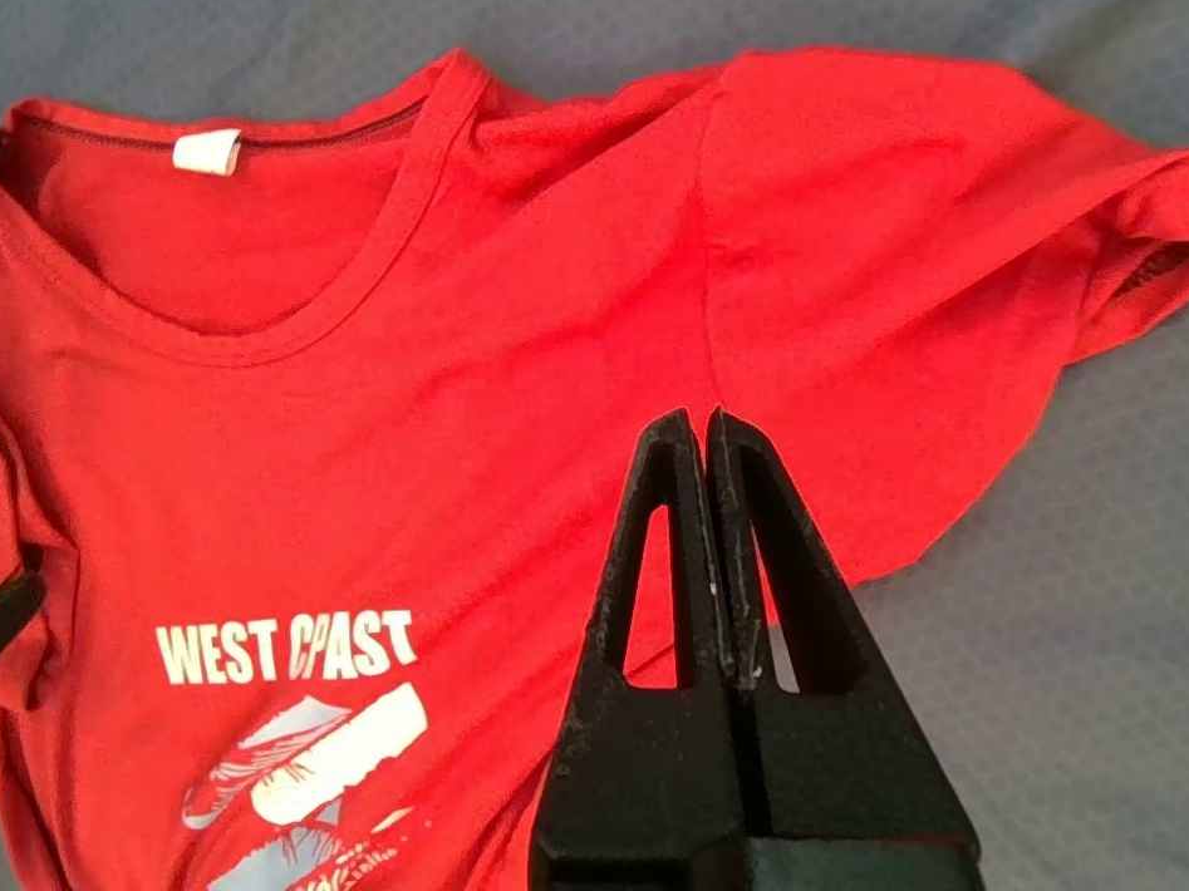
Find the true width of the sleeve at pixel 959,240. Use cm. 14 cm
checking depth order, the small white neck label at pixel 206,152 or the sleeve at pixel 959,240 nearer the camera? the sleeve
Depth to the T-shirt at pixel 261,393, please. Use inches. 13 in
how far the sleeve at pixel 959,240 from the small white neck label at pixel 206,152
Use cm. 28 cm
